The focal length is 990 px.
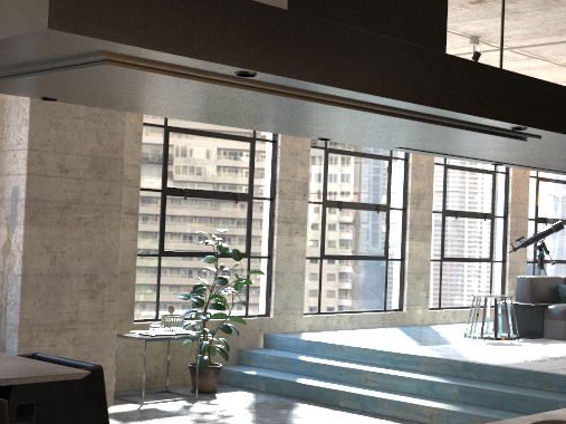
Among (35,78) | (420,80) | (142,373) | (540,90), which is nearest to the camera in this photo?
(35,78)

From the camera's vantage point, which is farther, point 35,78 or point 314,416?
point 314,416

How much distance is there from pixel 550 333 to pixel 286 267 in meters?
3.07

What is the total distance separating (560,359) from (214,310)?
349 cm

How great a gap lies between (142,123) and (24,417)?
436cm

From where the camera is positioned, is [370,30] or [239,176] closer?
[370,30]

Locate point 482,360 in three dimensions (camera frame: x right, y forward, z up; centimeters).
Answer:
(177, 866, -132)

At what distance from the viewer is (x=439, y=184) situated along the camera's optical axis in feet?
41.8

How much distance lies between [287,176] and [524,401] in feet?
13.1

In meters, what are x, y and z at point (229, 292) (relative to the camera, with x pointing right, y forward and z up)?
(-0.50, 9.46, -0.77)

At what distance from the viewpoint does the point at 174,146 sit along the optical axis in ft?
32.2

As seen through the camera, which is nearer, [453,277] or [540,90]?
[540,90]

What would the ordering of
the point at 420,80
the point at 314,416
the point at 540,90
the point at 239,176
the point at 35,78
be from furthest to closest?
the point at 239,176 → the point at 314,416 → the point at 540,90 → the point at 420,80 → the point at 35,78

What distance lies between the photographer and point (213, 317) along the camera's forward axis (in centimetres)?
939

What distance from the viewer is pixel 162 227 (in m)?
9.71

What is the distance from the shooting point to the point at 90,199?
842 centimetres

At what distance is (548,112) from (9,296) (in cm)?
693

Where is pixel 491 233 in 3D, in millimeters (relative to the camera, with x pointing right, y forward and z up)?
(2893, 13559, -302)

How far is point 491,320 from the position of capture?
13422 mm

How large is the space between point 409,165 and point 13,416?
7827 millimetres

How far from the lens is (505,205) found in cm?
1379

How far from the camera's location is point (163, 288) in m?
9.74

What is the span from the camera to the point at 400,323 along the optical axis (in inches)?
477
